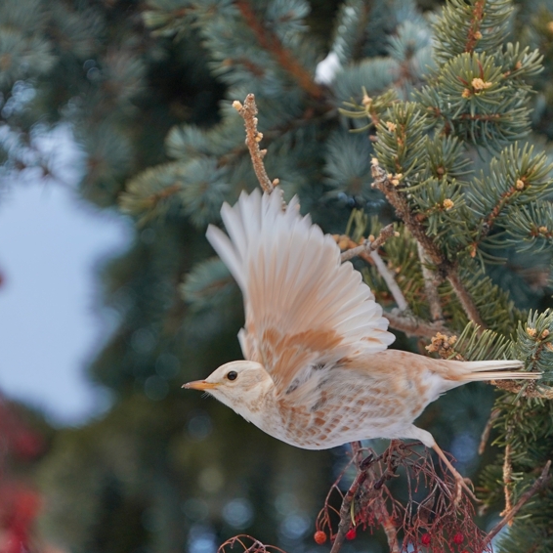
- gripper opening for the thin branch with buds seen at (425,243): 0.9 cm
- the white bird end-to-end length: 23.7 cm
